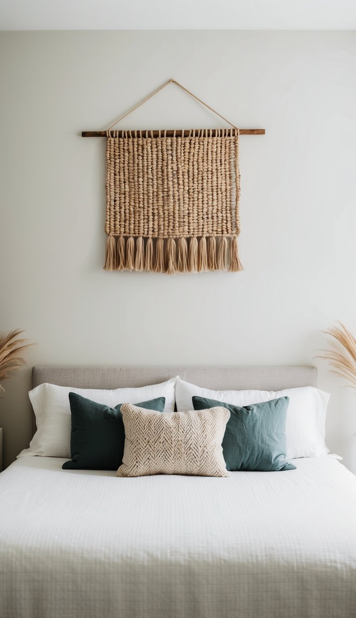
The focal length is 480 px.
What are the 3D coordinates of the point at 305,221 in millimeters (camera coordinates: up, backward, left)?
(509, -2809, -739)

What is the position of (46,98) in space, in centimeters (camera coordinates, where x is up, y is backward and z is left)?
(122, -280, 76)

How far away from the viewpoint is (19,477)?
2.17m

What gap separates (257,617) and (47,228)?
2180mm

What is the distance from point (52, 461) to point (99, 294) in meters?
0.95

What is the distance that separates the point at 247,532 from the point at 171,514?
29cm

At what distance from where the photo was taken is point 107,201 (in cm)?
277

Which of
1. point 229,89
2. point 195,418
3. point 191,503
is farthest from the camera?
point 229,89

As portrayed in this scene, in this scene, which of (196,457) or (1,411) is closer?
(196,457)

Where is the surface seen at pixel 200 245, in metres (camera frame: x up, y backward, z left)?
(0.36, -2.77, -0.13)

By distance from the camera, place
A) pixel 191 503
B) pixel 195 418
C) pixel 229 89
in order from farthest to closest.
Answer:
pixel 229 89
pixel 195 418
pixel 191 503

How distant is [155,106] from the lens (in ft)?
9.14

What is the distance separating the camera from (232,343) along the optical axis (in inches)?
111

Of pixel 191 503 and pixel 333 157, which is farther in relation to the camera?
pixel 333 157

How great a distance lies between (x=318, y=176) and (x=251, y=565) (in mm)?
2097

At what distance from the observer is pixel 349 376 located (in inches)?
110

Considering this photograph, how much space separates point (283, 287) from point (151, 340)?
83 cm

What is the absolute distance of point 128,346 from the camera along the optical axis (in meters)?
2.82

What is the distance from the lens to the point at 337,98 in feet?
9.14

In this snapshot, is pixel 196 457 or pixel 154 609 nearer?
pixel 154 609

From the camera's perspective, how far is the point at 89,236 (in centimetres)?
282

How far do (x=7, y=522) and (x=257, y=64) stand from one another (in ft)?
8.65

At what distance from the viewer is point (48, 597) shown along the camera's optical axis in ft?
5.14
